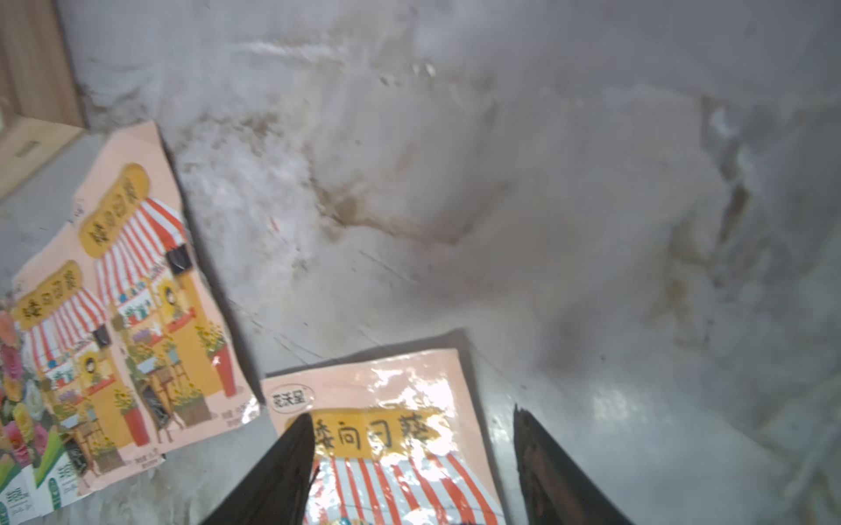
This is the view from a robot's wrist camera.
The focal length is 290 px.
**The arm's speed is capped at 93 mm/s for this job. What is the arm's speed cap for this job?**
The arm's speed is capped at 93 mm/s.

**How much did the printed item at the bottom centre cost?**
The photo doesn't show a price, so I can't tell what it cost.

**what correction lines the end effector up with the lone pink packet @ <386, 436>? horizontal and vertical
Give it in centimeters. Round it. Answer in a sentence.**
Pointing the fingers straight at the lone pink packet @ <386, 436> calls for a shift of 1 cm left and 4 cm down.

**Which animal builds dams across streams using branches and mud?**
The beaver builds dams out of branches and mud.

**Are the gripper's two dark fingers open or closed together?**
Open

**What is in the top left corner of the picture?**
Part of a light wooden object

